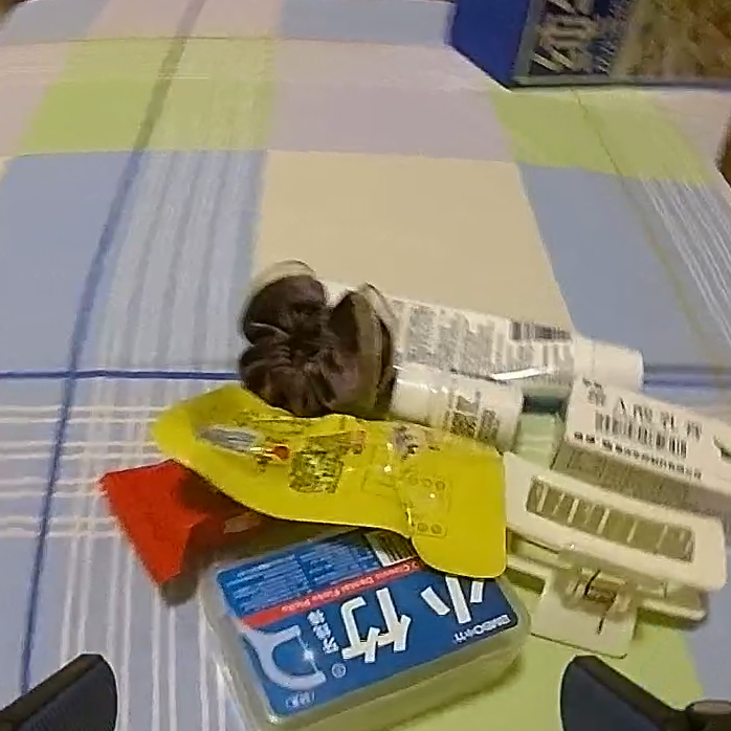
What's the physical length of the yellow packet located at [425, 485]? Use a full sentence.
The overall length of the yellow packet located at [425, 485] works out to 108 millimetres.
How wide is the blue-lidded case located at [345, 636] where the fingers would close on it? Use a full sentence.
To grasp the blue-lidded case located at [345, 636], the gripper must open about 74 millimetres.
